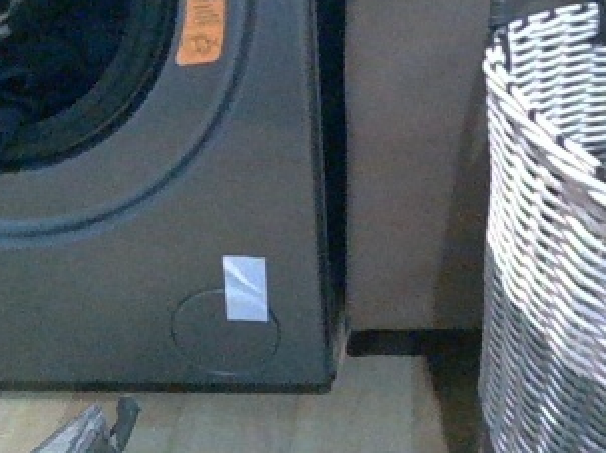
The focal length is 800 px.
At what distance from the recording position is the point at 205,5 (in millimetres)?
627

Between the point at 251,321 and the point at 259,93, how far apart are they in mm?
199

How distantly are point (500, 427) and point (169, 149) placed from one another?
1.150 ft

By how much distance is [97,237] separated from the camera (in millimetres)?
740

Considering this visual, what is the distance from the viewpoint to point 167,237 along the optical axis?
71.6cm

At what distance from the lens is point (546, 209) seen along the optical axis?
0.403m

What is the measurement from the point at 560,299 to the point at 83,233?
0.469m

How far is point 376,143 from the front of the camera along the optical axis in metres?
0.681

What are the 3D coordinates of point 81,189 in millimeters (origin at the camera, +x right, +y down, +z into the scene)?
(-196, -33, 727)

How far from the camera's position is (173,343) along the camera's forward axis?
0.710m

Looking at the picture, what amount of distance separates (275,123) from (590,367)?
35.2 cm

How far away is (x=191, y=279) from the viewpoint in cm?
72.1

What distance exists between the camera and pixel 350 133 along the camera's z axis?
0.688 metres

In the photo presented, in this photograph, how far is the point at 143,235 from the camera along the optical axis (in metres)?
0.721

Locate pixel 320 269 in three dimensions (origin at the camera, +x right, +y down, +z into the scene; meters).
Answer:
(0.016, 0.038, 0.712)

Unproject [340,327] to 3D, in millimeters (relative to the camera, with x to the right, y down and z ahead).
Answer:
(35, 94, 742)
